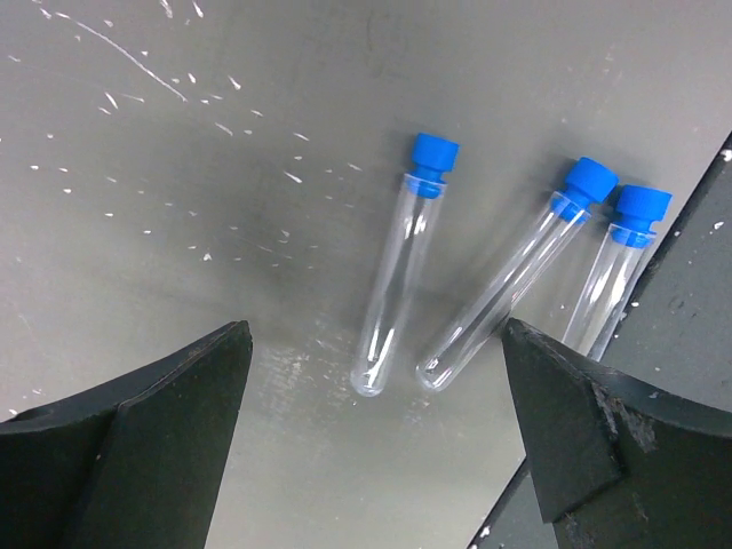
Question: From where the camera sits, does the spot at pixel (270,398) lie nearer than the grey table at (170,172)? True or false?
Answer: false

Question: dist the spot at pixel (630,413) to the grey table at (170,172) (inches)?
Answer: That's roughly 5.6 inches.

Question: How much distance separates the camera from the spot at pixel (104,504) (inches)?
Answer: 2.8 inches or so.

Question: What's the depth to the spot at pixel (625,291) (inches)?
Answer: Around 5.6 inches.

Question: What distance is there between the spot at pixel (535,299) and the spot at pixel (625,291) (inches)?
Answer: Just about 1.1 inches.

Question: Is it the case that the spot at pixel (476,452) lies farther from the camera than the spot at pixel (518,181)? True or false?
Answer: true

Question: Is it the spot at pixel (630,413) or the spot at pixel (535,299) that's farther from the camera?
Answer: That would be the spot at pixel (535,299).

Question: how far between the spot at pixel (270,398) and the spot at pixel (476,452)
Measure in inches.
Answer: Best guess: 3.1 inches.

